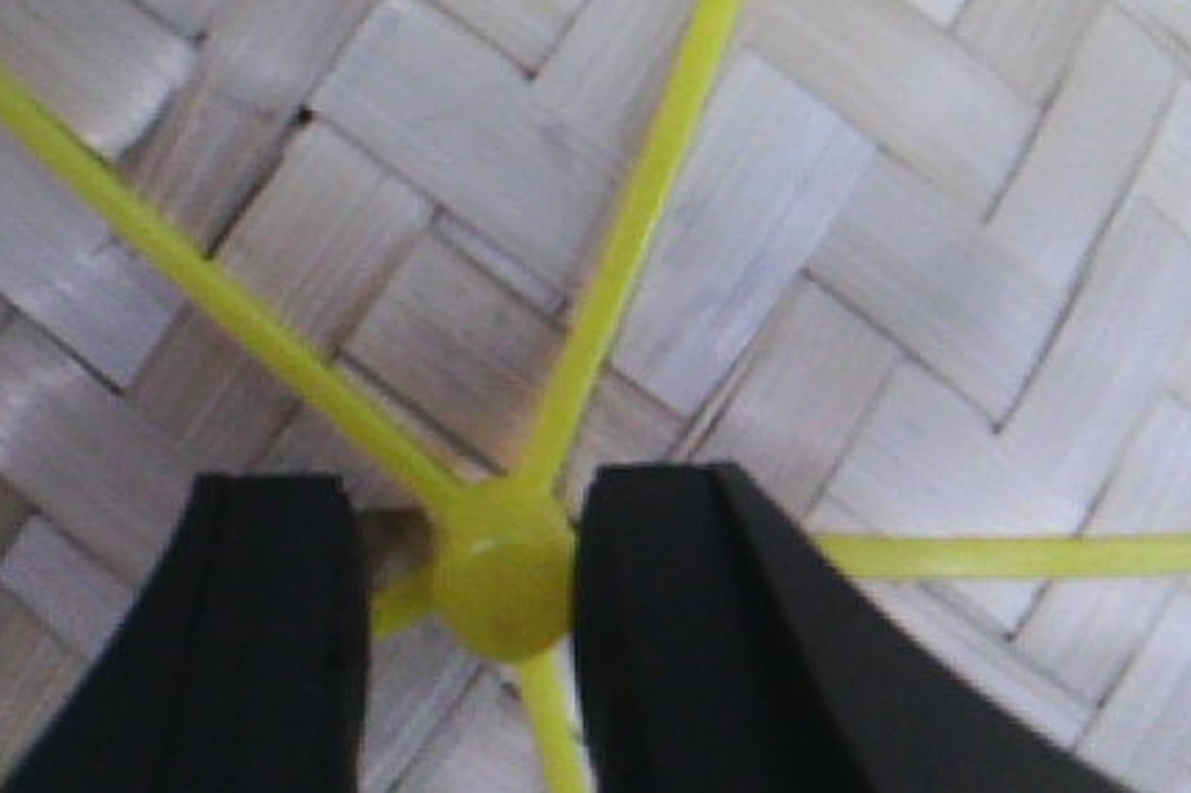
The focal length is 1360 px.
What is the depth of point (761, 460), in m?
0.140
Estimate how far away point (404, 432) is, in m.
0.137
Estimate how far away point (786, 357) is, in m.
0.140
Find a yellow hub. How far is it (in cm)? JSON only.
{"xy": [501, 573], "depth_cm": 12.4}
